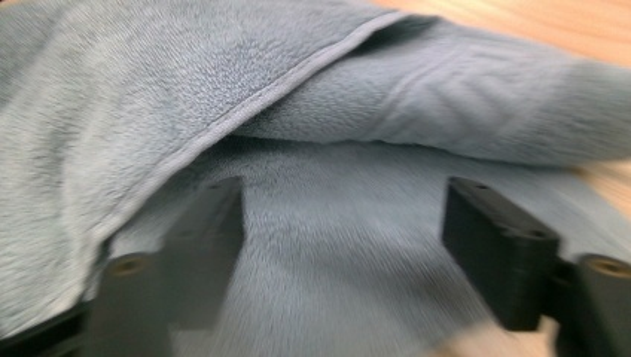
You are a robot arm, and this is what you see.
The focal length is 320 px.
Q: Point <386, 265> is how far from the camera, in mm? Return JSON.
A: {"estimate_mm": 121}
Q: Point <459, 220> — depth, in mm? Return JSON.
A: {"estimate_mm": 89}
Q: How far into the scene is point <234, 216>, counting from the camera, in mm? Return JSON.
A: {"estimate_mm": 87}
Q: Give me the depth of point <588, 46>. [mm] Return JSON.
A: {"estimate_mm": 183}
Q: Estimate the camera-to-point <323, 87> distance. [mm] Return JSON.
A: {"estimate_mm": 114}
